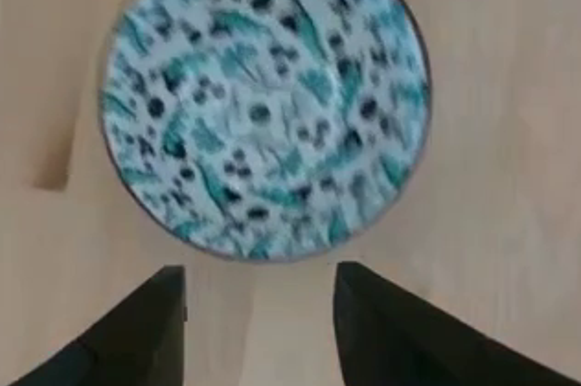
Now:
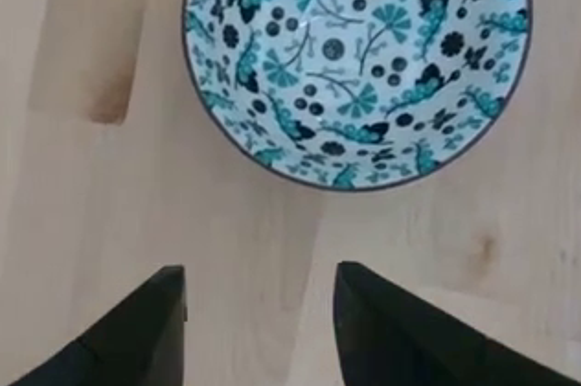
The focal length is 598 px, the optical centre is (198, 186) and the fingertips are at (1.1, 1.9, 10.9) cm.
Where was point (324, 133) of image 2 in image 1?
[251, 197]
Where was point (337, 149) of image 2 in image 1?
[261, 216]
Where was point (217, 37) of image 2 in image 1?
[140, 112]
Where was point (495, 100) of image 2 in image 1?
[402, 170]
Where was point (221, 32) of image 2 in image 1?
[145, 106]
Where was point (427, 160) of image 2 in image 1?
[339, 230]
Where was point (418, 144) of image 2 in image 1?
[334, 211]
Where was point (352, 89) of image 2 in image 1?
[279, 153]
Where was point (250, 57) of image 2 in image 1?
[179, 126]
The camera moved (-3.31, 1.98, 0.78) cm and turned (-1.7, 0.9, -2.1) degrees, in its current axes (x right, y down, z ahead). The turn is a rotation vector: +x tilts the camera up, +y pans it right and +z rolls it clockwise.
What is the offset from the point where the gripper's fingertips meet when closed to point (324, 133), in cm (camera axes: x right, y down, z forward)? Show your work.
Match in image 1: (251, 197)
Lens distortion: small
Without the rotation = (251, 197) rotated by (1.7, -0.9, 2.1) degrees = (241, 181)
Disparity in x = 241 − 324 = -83 px
Pixels from centre = 241 − 198 = 43 px
Depth = (focal length × move right − pixels from centre × move ahead) / disparity = (598 × (-3.31) − 43 × 0.78) / (-83) = (-1979.38 − 33.54) / (-83) = -2012.92 / (-83) = 24.3 cm
Right of the camera = (x − centre x) × depth / focal length = (324 − 198) × 24.3 / 598 = 5.1 cm
Down from the camera = (y − centre y) × depth / focal length = (133 − 186) × 24.3 / 598 = -2.2 cm
From the fingertips = (right, down, depth) − fingertips = (5.1, -2.2, 24.3) − (1.1, 1.9, 10.9) = (4.0, -4.1, 13.4) cm
Between the fingers? no
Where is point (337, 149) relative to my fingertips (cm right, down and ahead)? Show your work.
Match in image 1: (261, 216)
Lens distortion: small
Without the rotation = (261, 216) rotated by (1.7, -0.9, 2.1) degrees = (251, 200)
Disparity in x = 251 − 337 = -86 px
Pixels from centre = 251 − 198 = 53 px
Depth = (focal length × move right − pixels from centre × move ahead) / disparity = (598 × (-3.31) − 53 × 0.78) / (-86) = (-1979.38 − 41.34) / (-86) = -2020.72 / (-86) = 23.5 cm
Right of the camera = (x − centre x) × depth / focal length = (337 − 198) × 23.5 / 598 = 5.5 cm
Down from the camera = (y − centre y) × depth / focal length = (149 − 186) × 23.5 / 598 = -1.5 cm
From the fingertips = (right, down, depth) − fingertips = (5.5, -1.5, 23.5) − (1.1, 1.9, 10.9) = (4.4, -3.4, 12.6) cm
Between the fingers? no
